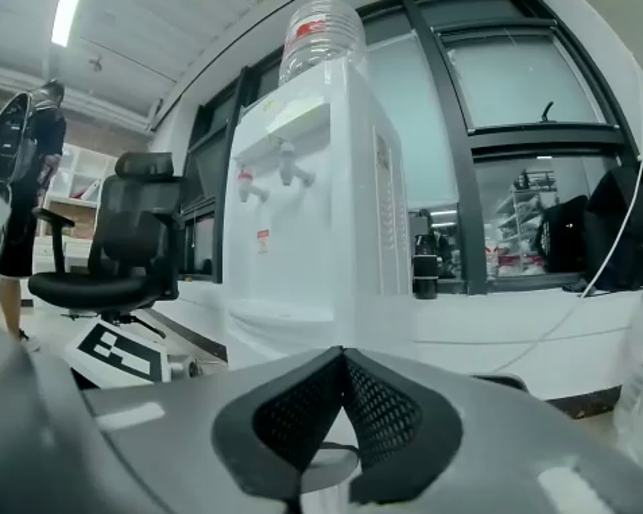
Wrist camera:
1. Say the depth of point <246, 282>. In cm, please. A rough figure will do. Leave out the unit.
38
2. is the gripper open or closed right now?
closed, fingertips together
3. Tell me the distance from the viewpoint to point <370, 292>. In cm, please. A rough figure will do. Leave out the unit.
24
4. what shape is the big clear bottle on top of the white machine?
roughly cylindrical
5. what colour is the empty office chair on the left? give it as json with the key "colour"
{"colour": "black"}
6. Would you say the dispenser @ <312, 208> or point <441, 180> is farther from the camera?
point <441, 180>
